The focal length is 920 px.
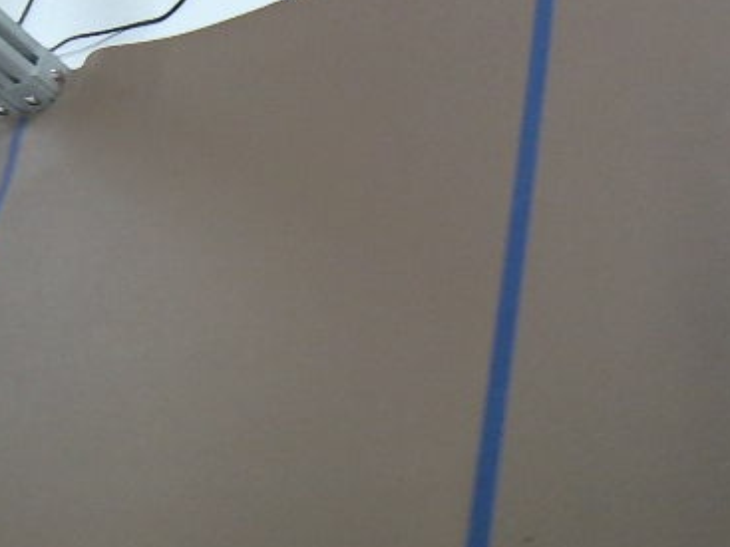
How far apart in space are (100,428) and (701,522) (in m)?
0.301

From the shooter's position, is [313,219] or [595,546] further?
[313,219]

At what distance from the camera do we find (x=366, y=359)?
41.9 centimetres

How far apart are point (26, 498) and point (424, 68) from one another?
12.08 inches

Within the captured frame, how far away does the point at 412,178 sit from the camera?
46.1 cm

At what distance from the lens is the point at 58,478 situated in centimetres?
47.2

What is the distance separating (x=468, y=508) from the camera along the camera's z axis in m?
0.360

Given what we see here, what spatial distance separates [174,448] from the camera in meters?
0.446

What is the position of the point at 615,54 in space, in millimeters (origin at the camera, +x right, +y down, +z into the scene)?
(119, -104, 440)

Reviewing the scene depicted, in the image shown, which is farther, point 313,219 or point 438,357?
point 313,219

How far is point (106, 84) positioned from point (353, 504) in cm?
37.4

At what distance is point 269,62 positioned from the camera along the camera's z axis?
0.560 metres

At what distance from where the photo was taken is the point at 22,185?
24.36 inches

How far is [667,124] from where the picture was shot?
406mm

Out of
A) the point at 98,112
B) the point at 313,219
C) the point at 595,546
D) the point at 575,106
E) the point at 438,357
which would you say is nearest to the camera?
the point at 595,546

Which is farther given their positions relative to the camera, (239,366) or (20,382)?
(20,382)

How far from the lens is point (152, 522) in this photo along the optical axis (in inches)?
16.91

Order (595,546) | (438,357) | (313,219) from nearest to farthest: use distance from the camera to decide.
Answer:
(595,546) < (438,357) < (313,219)

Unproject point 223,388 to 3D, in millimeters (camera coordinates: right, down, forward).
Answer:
(-69, 57, 450)

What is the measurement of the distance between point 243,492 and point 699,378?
0.205 metres

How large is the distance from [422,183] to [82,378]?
0.697ft

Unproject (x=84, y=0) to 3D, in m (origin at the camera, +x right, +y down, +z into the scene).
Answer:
(-0.274, -0.266, 0.927)

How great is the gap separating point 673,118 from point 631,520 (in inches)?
7.13
